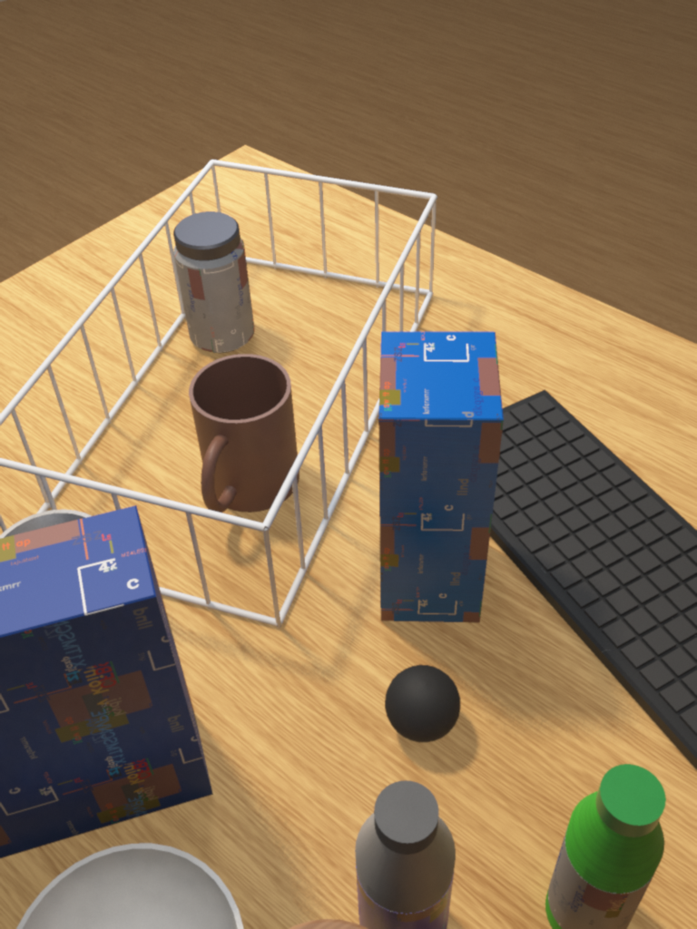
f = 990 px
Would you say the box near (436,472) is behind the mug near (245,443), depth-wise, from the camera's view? No.
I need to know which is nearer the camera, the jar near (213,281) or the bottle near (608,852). bottle
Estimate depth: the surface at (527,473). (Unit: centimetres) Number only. 78.2
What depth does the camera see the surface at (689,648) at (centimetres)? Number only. 66.8
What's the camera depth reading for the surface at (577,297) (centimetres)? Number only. 96.2
